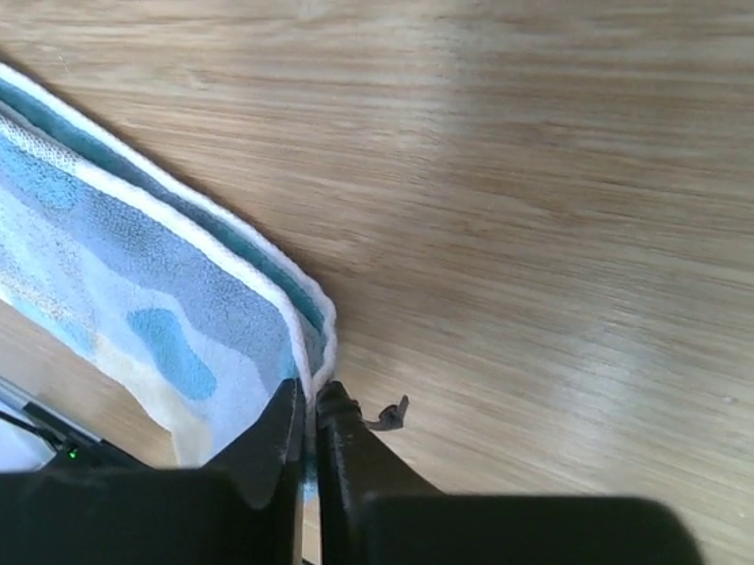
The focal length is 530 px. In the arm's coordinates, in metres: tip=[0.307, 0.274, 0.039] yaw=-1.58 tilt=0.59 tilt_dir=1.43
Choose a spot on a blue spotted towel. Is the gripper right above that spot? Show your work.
Blue spotted towel: at (144, 275)
Going straight down, the gripper lands at: (341, 352)
Gap right in the picture ≈ -0.078 m
Gap up in the picture ≈ -0.004 m
Picture right, in the arm's axes = (cos(yaw), sin(yaw)) = (cos(-1.58), sin(-1.58)) = (-0.009, -1.000)
Picture up, in the arm's axes = (-sin(yaw), cos(yaw)) = (1.000, -0.009)
Move = gap right × picture right + gap up × picture up = -0.078 × (-0.009, -1.000) + (-0.004) × (1.000, -0.009) = (-0.003, 0.078) m
Target = tip + move = (0.307, 0.274) + (-0.003, 0.078) = (0.304, 0.352) m
Length of the move = √((-0.003)² + 0.078²) = 0.078 m
Lined up (within 0.02 m)? 0.078 ≥ 0.02, so no
